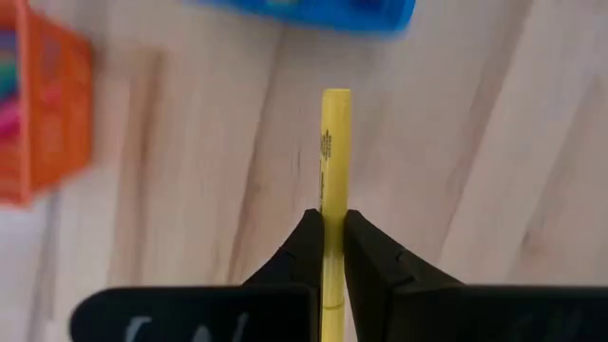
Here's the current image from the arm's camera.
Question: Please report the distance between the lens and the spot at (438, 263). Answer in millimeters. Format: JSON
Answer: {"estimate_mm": 204}

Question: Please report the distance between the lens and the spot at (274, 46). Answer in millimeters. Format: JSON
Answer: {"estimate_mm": 192}

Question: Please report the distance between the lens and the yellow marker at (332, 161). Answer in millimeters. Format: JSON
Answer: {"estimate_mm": 95}

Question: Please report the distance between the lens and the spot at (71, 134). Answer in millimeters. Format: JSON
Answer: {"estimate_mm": 195}

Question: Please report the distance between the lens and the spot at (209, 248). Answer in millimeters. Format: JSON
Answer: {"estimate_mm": 221}

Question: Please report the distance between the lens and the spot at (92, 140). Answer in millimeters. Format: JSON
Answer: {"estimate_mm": 216}

